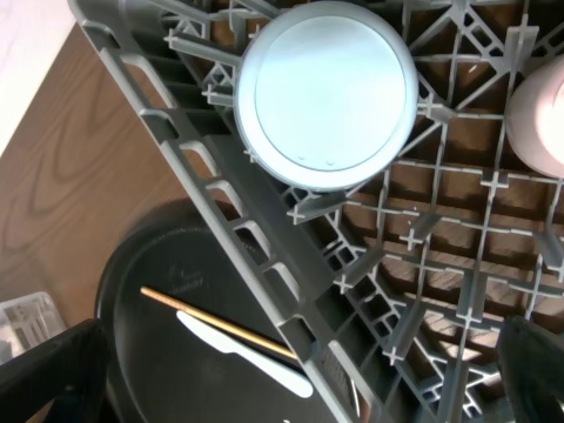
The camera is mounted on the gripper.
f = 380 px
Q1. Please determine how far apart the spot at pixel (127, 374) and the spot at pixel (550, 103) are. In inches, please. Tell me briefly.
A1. Looks like 21.8 inches.

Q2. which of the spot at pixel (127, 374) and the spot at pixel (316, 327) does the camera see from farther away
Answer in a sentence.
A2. I'd go with the spot at pixel (127, 374).

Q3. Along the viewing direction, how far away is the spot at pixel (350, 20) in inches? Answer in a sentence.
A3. The spot at pixel (350, 20) sits about 7.5 inches away.

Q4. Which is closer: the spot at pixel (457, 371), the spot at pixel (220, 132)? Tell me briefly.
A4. Going with the spot at pixel (457, 371).

